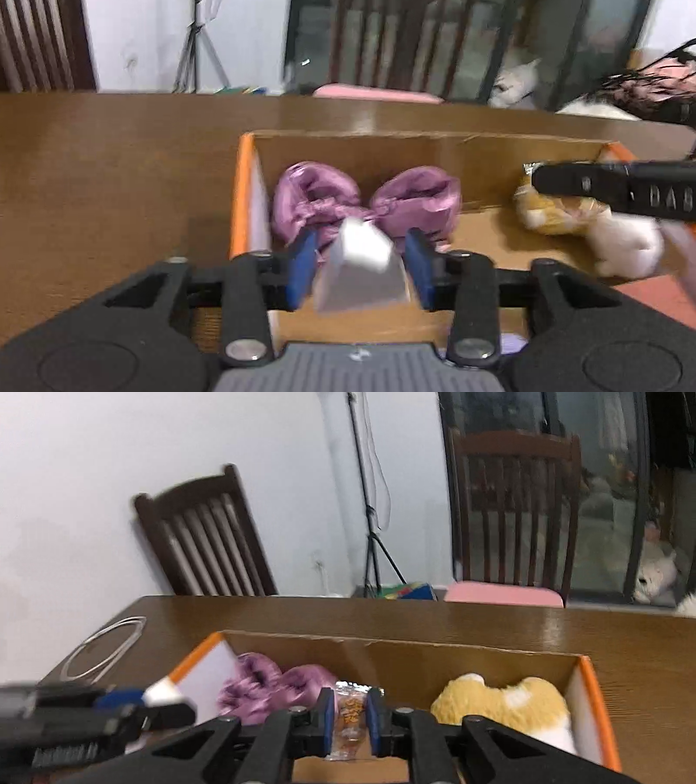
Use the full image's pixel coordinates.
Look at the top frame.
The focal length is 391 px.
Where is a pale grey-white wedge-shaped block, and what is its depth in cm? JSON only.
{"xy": [360, 270], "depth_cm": 13.5}
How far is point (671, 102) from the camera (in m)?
1.479
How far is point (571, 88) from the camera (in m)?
2.297
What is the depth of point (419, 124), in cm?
42.2
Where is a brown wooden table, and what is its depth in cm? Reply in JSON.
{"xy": [93, 189], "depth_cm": 25.2}
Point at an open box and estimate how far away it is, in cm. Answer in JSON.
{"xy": [418, 147], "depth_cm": 27.1}
